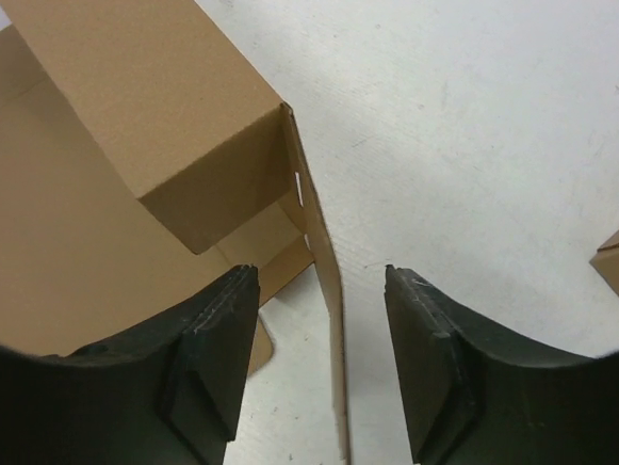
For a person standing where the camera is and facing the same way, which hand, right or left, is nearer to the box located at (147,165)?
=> left
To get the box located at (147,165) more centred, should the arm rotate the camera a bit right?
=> no
